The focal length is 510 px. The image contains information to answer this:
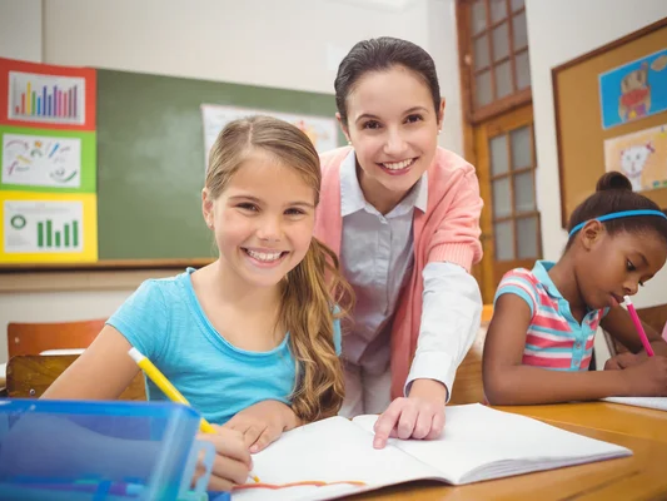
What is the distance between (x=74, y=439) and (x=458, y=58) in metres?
4.01

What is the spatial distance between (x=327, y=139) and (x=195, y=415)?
333cm

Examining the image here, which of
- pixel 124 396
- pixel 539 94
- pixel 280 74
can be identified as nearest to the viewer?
pixel 124 396

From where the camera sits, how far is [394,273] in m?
1.19

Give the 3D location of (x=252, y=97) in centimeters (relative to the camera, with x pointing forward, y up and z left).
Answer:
(337, 101, 54)

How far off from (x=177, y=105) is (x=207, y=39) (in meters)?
0.52

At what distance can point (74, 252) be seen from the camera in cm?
285

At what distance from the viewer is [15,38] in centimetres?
283

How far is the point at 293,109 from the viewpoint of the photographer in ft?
11.4

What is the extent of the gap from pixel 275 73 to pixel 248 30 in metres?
0.32

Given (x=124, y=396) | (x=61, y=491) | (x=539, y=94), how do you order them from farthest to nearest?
(x=539, y=94), (x=124, y=396), (x=61, y=491)

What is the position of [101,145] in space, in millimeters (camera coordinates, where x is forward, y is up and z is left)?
(2956, 604, 1337)

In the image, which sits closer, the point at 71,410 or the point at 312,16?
the point at 71,410

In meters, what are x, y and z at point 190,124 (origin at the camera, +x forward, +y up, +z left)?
(3.16, 0.78, 0.88)

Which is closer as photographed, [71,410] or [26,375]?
[71,410]

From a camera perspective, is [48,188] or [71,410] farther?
[48,188]

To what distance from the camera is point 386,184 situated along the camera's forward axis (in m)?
1.00

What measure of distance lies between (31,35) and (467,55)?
2.89 meters

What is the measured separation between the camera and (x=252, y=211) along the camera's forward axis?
0.82 m

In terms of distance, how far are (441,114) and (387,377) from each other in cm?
70

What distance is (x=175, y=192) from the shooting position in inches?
123

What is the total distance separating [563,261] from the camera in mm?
1210

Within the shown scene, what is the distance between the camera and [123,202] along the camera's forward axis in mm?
2976
